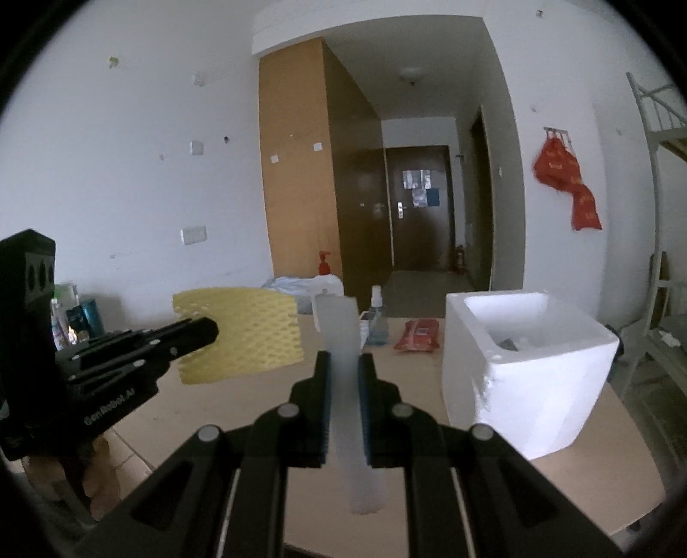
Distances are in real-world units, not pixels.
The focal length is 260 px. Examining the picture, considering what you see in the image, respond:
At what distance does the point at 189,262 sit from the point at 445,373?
1344mm

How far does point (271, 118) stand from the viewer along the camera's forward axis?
1.627 meters

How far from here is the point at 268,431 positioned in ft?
0.218

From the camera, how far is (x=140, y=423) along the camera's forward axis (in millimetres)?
303

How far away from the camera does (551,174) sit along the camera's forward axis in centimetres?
103.9

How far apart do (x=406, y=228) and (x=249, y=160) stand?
2.801m

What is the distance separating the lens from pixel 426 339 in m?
0.483

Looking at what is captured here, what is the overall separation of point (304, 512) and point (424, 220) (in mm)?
4015

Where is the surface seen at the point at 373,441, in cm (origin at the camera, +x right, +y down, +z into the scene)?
(0.9, 4.4, 6.9)

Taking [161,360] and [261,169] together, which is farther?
[261,169]

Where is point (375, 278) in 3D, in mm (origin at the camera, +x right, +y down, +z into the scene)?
(341, -143, 2873)

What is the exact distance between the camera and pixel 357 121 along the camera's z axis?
2.188 metres

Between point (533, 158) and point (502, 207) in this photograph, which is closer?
point (533, 158)

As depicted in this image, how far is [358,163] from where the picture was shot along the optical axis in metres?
2.250

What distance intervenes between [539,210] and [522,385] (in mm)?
1572

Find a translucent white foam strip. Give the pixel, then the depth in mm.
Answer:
(344,339), 129 mm

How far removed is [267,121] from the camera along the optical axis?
164.5cm

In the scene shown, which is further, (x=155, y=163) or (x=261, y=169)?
(x=261, y=169)
